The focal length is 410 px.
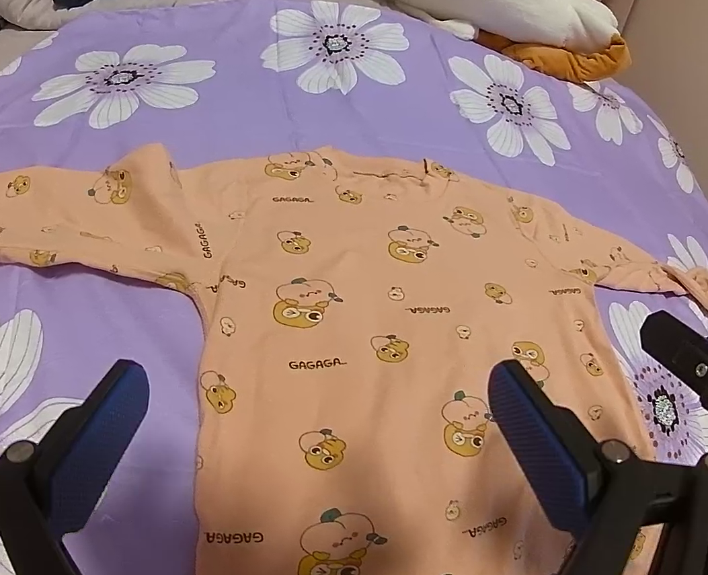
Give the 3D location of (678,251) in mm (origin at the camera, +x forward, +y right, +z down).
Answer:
(516, 530, -42)

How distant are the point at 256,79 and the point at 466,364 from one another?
44.4 centimetres

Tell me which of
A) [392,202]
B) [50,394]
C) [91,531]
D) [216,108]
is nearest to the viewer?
[91,531]

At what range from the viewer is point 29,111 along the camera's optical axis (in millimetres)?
340

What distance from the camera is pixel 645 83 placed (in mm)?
1182

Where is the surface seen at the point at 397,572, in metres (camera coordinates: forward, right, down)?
(0.179, 0.025, 0.151)

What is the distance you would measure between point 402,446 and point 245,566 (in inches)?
4.38

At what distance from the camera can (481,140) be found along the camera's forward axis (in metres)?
0.516

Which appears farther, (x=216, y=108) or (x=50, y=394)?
(x=216, y=108)

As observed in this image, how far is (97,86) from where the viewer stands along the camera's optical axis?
400mm

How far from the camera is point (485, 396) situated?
0.267m

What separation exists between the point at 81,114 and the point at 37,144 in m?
0.068

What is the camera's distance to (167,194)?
0.292 metres

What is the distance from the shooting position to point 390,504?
20.3cm

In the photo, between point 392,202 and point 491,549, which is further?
point 392,202

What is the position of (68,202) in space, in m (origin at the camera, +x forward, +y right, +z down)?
(0.279, -0.237, -0.066)

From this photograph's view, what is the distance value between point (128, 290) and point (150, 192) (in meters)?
0.085

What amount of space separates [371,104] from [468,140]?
0.137m

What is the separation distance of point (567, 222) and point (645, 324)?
0.343 metres

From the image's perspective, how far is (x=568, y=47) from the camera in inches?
25.50

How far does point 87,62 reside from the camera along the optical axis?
1.414 ft

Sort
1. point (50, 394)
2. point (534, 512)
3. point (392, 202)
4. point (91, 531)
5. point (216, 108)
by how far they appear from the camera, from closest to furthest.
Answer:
1. point (91, 531)
2. point (50, 394)
3. point (534, 512)
4. point (392, 202)
5. point (216, 108)
